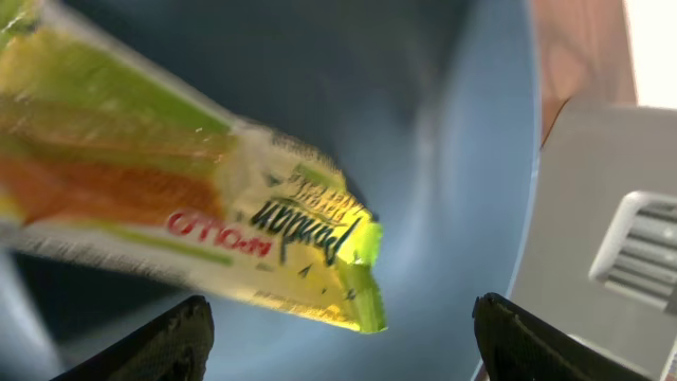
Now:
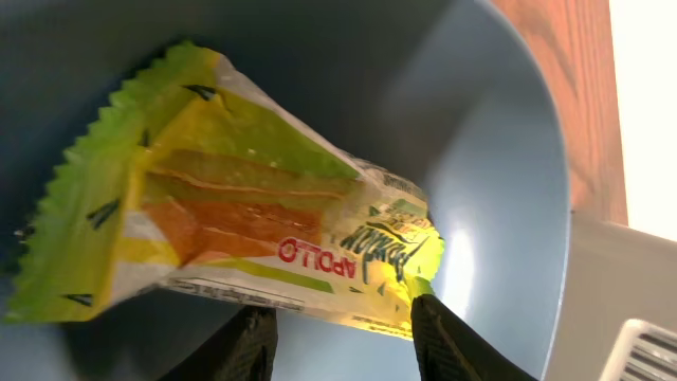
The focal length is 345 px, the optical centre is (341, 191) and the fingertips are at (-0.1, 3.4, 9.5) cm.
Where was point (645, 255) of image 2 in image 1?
[648, 130]
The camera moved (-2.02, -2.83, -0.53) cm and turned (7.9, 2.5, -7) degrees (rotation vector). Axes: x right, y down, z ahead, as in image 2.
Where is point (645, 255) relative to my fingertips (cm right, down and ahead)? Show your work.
In image 1: (648, 130)
Lens distortion: small
With the camera's turn undone = (648, 130) rotated by (-7.9, -2.5, 7) degrees = (622, 215)
Parallax in y = 215 − 255 = -40 px
Pixels from centre = 215 − 191 = 24 px
Depth = (focal length × move down − pixels from centre × move ahead) ÷ parallax = (345 × (-2.83) − 24 × (-0.53)) ÷ (-40) = (-976.35 − (-12.72)) ÷ (-40) = -963.63 ÷ (-40) = 24.1 cm
Right of the camera ≈ 21.6 cm
Down from the camera ≈ 4.6 cm
Offset = (right, down, depth) − fingertips = (21.6, 4.6, 24.1) − (-0.1, 3.4, 9.5) = (21.7, 1.2, 14.6) cm
Would the fingertips close on that exact spot? no
